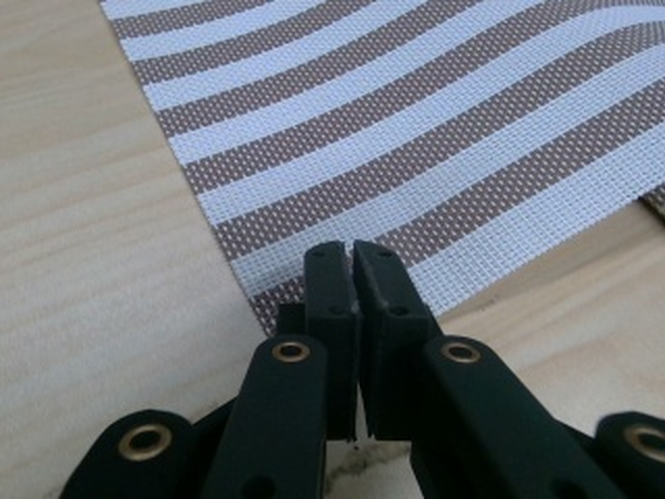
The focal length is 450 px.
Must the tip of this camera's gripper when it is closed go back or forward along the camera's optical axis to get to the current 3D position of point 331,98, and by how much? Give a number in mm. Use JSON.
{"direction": "forward", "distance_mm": 34}

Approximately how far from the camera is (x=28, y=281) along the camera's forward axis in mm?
106

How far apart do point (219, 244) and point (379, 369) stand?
0.061 metres

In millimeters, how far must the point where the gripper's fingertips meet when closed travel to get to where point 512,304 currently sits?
45

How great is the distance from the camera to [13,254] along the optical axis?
10.8 cm

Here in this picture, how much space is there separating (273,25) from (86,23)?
6.5cm

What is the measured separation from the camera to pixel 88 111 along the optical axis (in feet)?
0.434

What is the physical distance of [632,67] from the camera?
15.0 centimetres

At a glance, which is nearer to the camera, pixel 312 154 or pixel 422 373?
pixel 422 373

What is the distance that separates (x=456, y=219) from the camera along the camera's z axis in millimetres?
114

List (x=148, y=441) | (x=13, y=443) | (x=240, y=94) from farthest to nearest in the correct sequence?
(x=240, y=94) > (x=13, y=443) > (x=148, y=441)

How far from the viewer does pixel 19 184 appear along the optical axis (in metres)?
0.118

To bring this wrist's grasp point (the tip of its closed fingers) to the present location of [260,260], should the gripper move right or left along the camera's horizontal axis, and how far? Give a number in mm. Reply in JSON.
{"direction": "left", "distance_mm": 23}

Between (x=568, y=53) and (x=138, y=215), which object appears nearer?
(x=138, y=215)

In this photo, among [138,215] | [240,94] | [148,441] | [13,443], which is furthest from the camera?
[240,94]

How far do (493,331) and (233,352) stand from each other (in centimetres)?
6.6

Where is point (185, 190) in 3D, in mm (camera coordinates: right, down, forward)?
(-41, -17, 124)

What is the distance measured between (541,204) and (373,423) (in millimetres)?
81

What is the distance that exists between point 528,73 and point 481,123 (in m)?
0.032

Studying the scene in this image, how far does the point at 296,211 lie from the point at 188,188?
0.031 m

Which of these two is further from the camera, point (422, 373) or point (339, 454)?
point (339, 454)

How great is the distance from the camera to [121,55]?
14.5 cm

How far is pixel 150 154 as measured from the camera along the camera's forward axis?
0.128 meters

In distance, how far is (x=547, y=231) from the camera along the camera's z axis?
0.423ft

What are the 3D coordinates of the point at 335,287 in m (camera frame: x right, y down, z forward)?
(0.000, 0.007, 0.082)

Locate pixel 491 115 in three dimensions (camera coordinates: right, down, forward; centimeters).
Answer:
(4.8, -4.1, 14.0)

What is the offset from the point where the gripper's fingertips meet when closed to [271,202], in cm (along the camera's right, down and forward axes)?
(-2.1, -2.0, 1.3)
